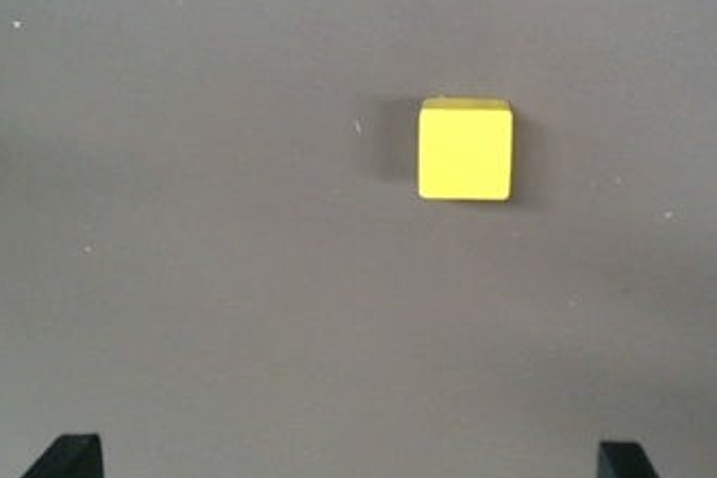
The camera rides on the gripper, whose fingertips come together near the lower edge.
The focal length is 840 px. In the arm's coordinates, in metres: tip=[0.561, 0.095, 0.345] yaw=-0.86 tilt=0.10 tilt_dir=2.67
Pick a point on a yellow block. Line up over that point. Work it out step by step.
Yellow block: at (463, 131)
Where the gripper would land: (442, 177)
Gap right in the picture ≈ 0.012 m
Gap up in the picture ≈ 0.026 m
Picture right, in the arm's axes = (cos(yaw), sin(yaw)) = (cos(-0.86), sin(-0.86)) = (0.652, -0.758)
Picture up, in the arm's axes = (-sin(yaw), cos(yaw)) = (0.758, 0.652)
Move = gap right × picture right + gap up × picture up = 0.012 × (0.652, -0.758) + 0.026 × (0.758, 0.652) = (0.028, 0.008) m
New position = tip + move = (0.561, 0.095) + (0.028, 0.008) = (0.589, 0.103) m
Length of the move = √(0.028² + 0.008²) = 0.029 m
Lined up before moving (within 0.02 m)? 0.029 ≥ 0.02, so no
